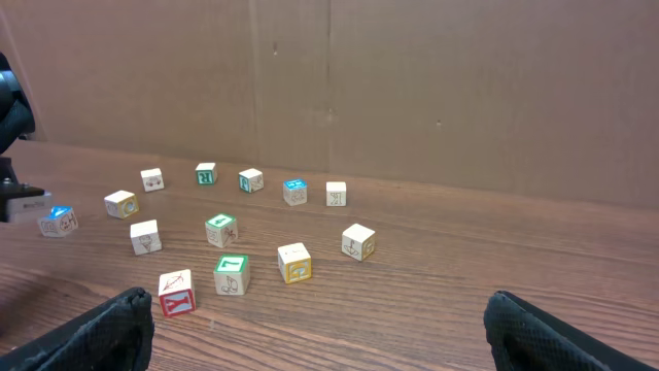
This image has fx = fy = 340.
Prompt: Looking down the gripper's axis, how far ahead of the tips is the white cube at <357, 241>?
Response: 10.2 in

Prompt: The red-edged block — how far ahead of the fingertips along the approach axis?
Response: 6.8 in

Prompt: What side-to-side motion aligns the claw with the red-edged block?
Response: left 5.7 in

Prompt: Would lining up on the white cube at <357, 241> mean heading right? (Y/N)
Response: Y

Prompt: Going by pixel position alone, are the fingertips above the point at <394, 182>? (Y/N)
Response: N

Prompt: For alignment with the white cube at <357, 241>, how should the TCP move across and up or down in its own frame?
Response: right 1.4 in, then down 6.1 in

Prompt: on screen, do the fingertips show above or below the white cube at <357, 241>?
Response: below

